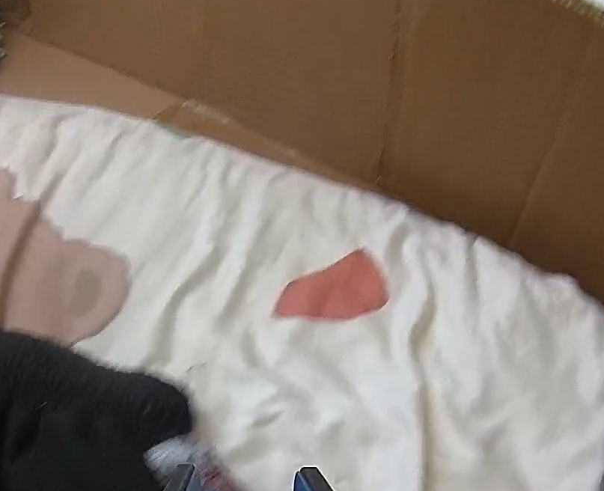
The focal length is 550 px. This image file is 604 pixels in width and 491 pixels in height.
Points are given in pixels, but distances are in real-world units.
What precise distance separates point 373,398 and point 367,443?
0.096ft

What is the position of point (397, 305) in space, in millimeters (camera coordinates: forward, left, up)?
(360, -62, -37)

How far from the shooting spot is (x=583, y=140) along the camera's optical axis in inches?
12.59

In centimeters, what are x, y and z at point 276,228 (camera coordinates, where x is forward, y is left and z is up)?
(40.2, 1.8, 1.2)

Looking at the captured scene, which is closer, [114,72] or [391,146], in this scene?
[391,146]

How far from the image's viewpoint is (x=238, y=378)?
1.024 ft

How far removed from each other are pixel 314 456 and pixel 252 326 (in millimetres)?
92

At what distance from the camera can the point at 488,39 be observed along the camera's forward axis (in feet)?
1.060

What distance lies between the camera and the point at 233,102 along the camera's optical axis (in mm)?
511

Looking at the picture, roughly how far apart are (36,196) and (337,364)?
0.850ft

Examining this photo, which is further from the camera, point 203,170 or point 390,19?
point 203,170

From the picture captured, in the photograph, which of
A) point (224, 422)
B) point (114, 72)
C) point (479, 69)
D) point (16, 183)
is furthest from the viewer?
point (114, 72)

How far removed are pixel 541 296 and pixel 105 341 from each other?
0.283m

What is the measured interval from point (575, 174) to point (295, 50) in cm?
23.4

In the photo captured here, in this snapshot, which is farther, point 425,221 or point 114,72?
point 114,72

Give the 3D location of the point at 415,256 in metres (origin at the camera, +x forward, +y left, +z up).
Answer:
(0.389, -0.079, -0.006)

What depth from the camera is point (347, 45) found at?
405mm

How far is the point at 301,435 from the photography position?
0.953 ft

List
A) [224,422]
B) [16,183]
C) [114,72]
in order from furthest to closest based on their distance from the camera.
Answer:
[114,72] > [16,183] > [224,422]

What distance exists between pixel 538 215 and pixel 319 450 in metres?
0.229

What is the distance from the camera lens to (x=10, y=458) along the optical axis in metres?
0.228

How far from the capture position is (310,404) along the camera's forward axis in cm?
30.5

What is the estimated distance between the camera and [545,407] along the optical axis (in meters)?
0.309
